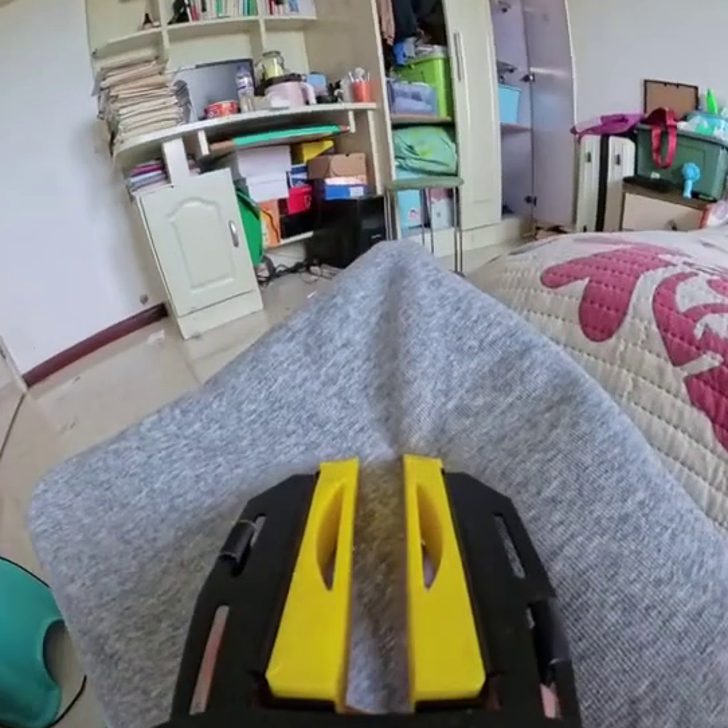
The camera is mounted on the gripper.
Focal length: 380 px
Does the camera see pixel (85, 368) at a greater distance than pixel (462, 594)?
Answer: Yep
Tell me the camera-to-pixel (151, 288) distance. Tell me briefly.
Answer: Roughly 6.9 ft.
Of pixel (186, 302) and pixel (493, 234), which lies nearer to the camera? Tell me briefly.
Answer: Looks like pixel (186, 302).
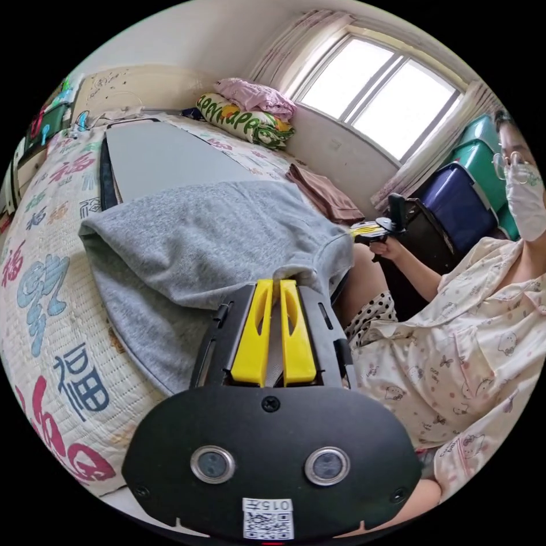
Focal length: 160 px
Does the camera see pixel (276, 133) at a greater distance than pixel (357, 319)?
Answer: Yep
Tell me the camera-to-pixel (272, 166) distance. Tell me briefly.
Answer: Roughly 3.0 ft.
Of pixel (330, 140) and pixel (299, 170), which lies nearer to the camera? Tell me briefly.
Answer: Looks like pixel (299, 170).
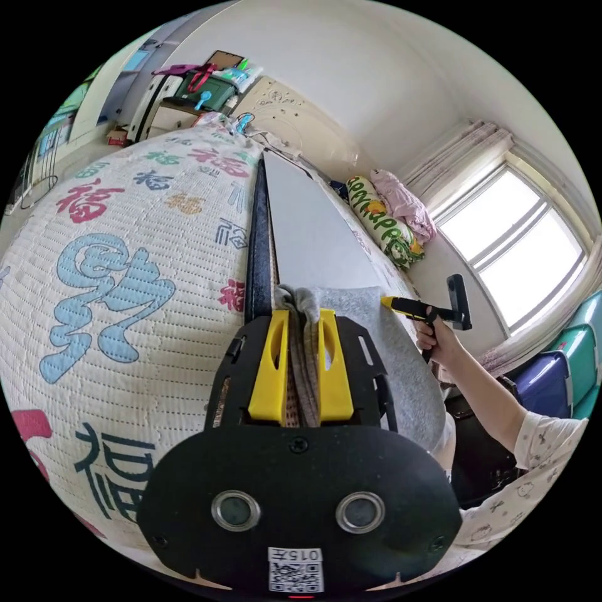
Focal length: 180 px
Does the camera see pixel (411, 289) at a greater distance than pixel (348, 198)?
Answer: Nope
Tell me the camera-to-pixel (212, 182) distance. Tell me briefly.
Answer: Roughly 1.1 ft.
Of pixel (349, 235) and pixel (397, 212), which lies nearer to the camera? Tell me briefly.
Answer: Looks like pixel (349, 235).
